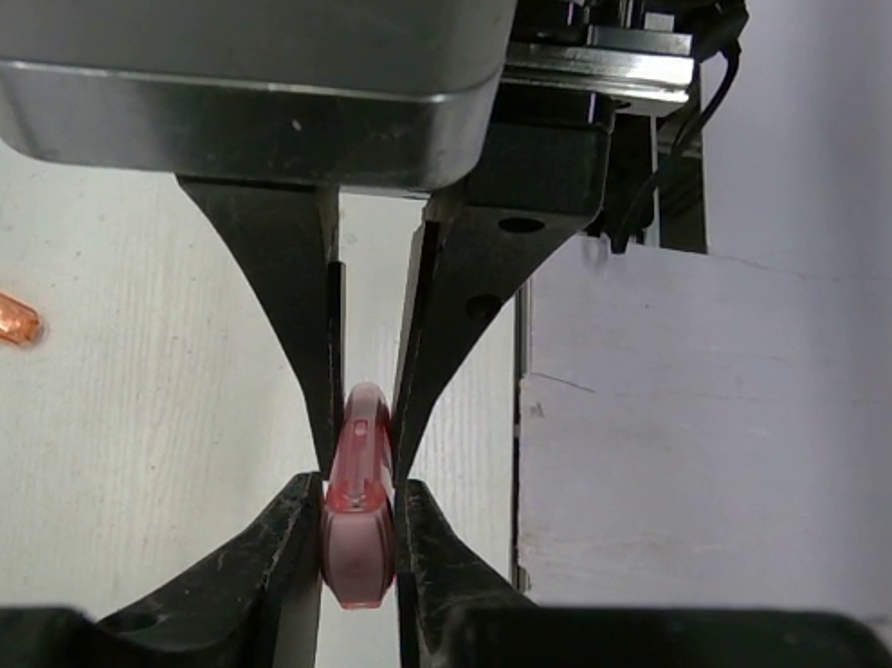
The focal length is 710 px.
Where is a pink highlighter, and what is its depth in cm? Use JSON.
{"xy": [357, 560], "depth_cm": 13.3}
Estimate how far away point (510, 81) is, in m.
0.10
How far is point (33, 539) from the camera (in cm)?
35.6
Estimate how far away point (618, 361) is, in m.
0.43
